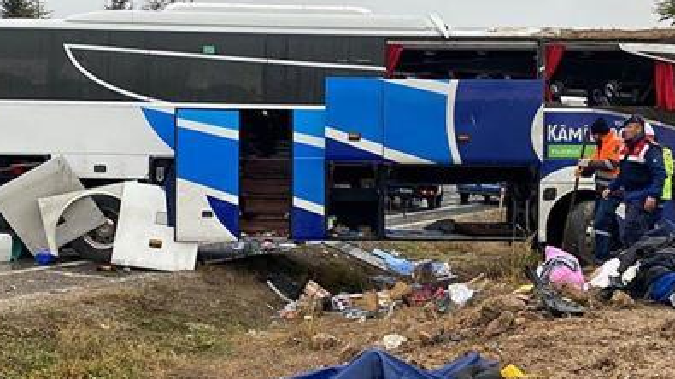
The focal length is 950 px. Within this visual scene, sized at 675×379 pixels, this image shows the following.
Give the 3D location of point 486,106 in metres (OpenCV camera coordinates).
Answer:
(1.75, -0.98, 11.21)

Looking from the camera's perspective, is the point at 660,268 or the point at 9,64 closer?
the point at 660,268

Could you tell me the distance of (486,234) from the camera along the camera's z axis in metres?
11.7

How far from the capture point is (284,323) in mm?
9825

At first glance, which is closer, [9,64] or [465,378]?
[465,378]

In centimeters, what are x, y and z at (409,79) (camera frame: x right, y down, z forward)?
(85, -130, 1125)

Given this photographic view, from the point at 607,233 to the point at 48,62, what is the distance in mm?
6927

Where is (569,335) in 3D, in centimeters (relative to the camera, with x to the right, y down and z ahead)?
(157, 99, 635)

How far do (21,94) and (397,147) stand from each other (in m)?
4.62

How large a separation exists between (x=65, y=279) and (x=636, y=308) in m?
6.13

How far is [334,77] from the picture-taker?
11.4m

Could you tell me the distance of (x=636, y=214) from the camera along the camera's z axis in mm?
9737

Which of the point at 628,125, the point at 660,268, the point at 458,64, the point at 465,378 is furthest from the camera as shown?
the point at 458,64

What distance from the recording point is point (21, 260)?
1196cm

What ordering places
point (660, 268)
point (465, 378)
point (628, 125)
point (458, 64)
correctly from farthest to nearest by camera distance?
point (458, 64), point (628, 125), point (660, 268), point (465, 378)

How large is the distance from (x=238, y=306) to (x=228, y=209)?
1.70 m

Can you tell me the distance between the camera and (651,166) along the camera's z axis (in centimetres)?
971

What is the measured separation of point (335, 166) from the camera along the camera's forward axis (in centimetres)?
1152

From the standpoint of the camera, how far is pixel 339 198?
11637mm

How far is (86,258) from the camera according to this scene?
39.2 feet

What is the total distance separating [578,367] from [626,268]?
3082 millimetres

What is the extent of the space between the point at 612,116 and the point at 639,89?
776 mm

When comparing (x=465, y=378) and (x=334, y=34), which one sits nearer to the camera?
(x=465, y=378)
